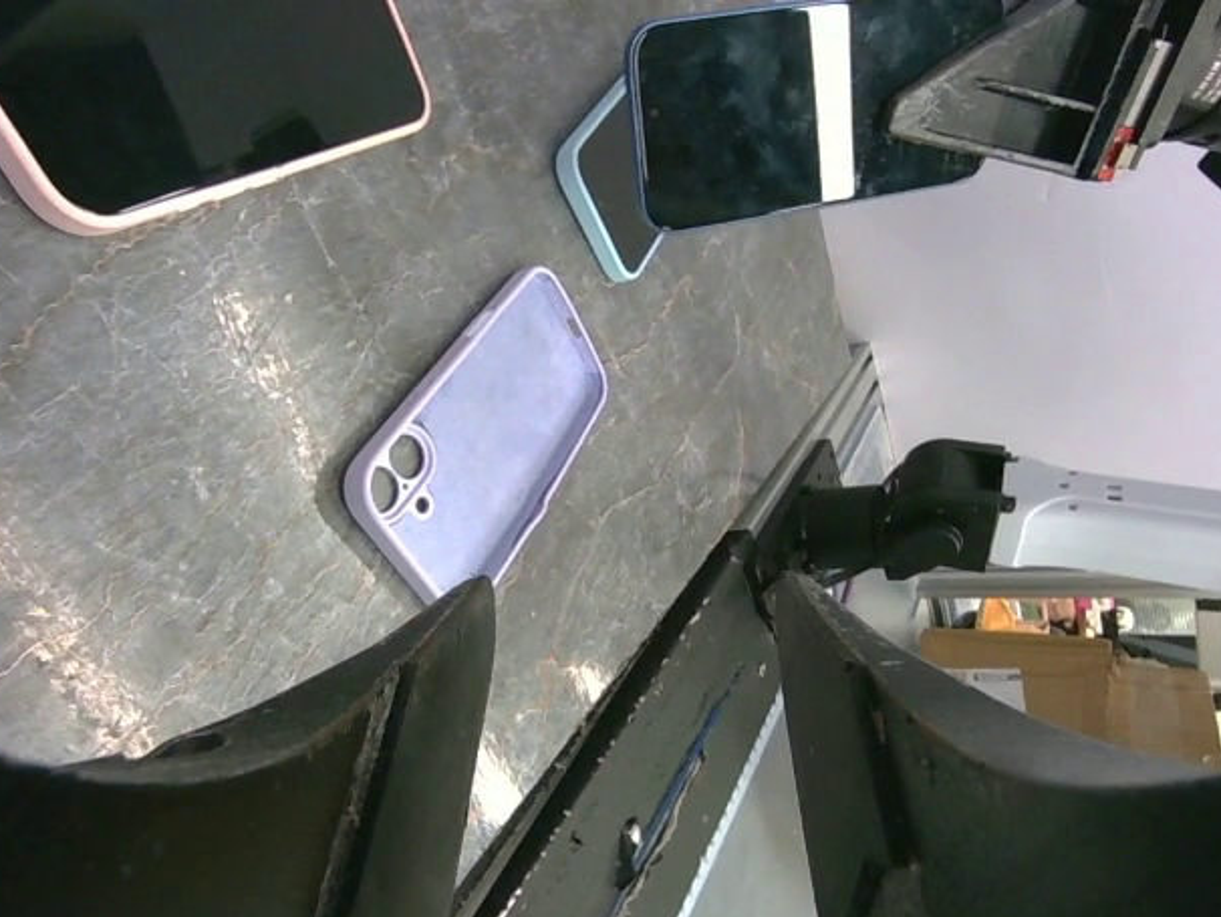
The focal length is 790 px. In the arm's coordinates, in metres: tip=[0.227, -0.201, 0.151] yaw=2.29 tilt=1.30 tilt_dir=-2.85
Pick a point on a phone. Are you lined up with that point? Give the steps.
Phone: pixel (740, 95)
Going straight down, the gripper lands at: (221, 604)
Offset right in the image ≈ 0.100 m
Offset up in the image ≈ 0.177 m
Image right, in the arm's axes = (cos(yaw), sin(yaw)) = (cos(2.29), sin(2.29)) = (-0.659, 0.752)
Image up, in the arm's axes = (-sin(yaw), cos(yaw)) = (-0.752, -0.659)
Move = offset right × image right + offset up × image up = 0.100 × (-0.659, 0.752) + 0.177 × (-0.752, -0.659) = (-0.199, -0.041) m
Target = tip + move = (0.227, -0.201) + (-0.199, -0.041) = (0.028, -0.242) m
Length of the move = √((-0.199)² + (-0.041)²) = 0.203 m
Lined up (within 0.02 m)? 0.203 ≥ 0.02, so no
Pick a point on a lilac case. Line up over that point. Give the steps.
Lilac case: pixel (450, 488)
Going straight down, the gripper lands at: (221, 604)
Offset right in the image ≈ 0.088 m
Offset up in the image ≈ 0.048 m
Image right, in the arm's axes = (cos(yaw), sin(yaw)) = (cos(2.29), sin(2.29)) = (-0.659, 0.752)
Image up, in the arm's axes = (-sin(yaw), cos(yaw)) = (-0.752, -0.659)
Move = offset right × image right + offset up × image up = 0.088 × (-0.659, 0.752) + 0.048 × (-0.752, -0.659) = (-0.094, 0.035) m
Target = tip + move = (0.227, -0.201) + (-0.094, 0.035) = (0.133, -0.166) m
Length of the move = √((-0.094)² + 0.035²) = 0.100 m
Lined up before moving (within 0.02 m)? 0.100 ≥ 0.02, so no
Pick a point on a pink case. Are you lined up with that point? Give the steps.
Pink case: pixel (51, 206)
Going straight down, the gripper lands at: (221, 604)
Offset right in the image ≈ -0.059 m
Offset up in the image ≈ 0.094 m
Image right, in the arm's axes = (cos(yaw), sin(yaw)) = (cos(2.29), sin(2.29)) = (-0.659, 0.752)
Image up, in the arm's axes = (-sin(yaw), cos(yaw)) = (-0.752, -0.659)
Move = offset right × image right + offset up × image up = -0.059 × (-0.659, 0.752) + 0.094 × (-0.752, -0.659) = (-0.032, -0.106) m
Target = tip + move = (0.227, -0.201) + (-0.032, -0.106) = (0.195, -0.307) m
Length of the move = √((-0.032)² + (-0.106)²) = 0.111 m
Lined up (within 0.02 m)? 0.111 ≥ 0.02, so no
